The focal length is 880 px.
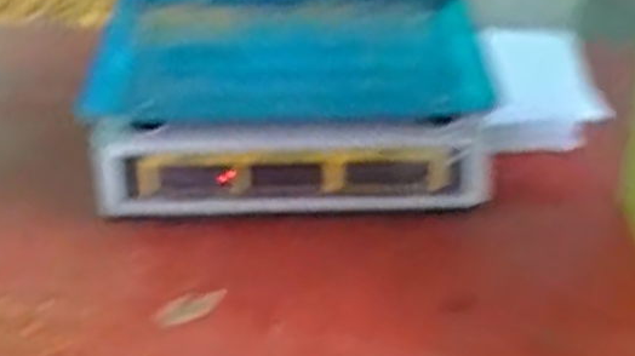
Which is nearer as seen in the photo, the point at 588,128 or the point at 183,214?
the point at 183,214

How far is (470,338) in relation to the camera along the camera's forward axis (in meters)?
0.63

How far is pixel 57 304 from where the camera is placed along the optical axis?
659 mm

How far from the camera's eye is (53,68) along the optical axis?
93.1 cm

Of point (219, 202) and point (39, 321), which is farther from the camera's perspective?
point (219, 202)

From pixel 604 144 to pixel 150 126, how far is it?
0.41m

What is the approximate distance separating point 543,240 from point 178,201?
29.9 centimetres

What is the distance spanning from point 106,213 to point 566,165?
0.41 metres

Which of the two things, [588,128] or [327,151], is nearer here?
[327,151]

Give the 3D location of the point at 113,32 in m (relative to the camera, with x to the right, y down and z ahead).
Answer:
(-0.179, -0.128, 0.770)

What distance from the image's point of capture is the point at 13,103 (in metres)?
0.91

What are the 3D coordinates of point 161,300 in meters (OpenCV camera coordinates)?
(-0.118, 0.093, 0.661)

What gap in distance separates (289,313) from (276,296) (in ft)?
0.06

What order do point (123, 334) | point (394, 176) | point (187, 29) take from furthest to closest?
point (187, 29) → point (394, 176) → point (123, 334)

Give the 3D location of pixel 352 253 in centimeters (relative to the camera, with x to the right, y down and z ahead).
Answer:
(2.8, 6.1, 69.8)

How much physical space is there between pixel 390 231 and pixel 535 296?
0.418 ft

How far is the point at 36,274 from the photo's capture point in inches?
27.06

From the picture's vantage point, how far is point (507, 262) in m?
0.69

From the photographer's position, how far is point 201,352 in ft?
2.03

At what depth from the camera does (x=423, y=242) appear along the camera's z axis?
0.71 metres

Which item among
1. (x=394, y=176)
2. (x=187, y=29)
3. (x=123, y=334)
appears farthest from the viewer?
(x=187, y=29)

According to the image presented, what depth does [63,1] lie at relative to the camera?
2806mm

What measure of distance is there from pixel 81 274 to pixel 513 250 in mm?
344
